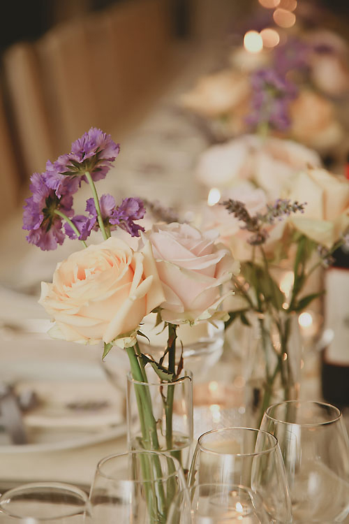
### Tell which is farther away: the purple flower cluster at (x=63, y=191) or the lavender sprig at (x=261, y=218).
The lavender sprig is the farther one.

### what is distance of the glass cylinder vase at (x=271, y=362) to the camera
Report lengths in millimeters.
Close to 1069mm.

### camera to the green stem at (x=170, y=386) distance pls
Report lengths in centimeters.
I'd say 87.9cm.

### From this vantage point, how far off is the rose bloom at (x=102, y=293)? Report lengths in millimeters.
I'd estimate 800mm.

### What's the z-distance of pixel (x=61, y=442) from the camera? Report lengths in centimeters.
Maybe 112.1cm.

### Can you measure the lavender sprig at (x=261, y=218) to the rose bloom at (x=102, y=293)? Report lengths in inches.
~9.4in

